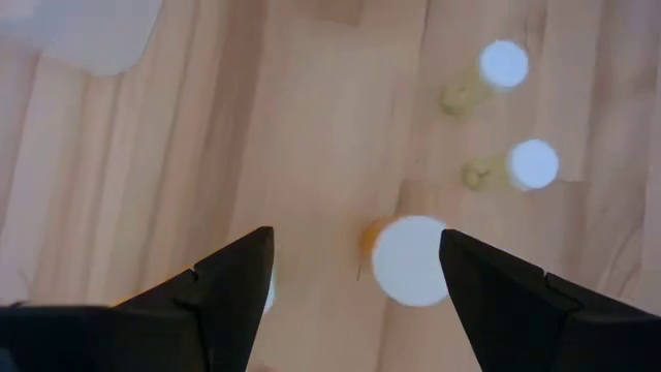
- Tapping the bottle @ (x=492, y=76) on its left edge sends it which way, toward the centre or away from the centre of the image?
- away from the centre
- To blur out the wide white cap @ (x=533, y=161) for privacy, which half of the image can stay sharp, right or left?
- left
- If a gradient fades the image to black at its bottom edge, which of the bottle @ (x=492, y=76) or the wide white cap @ (x=533, y=161) would be dimmed more?
- the wide white cap
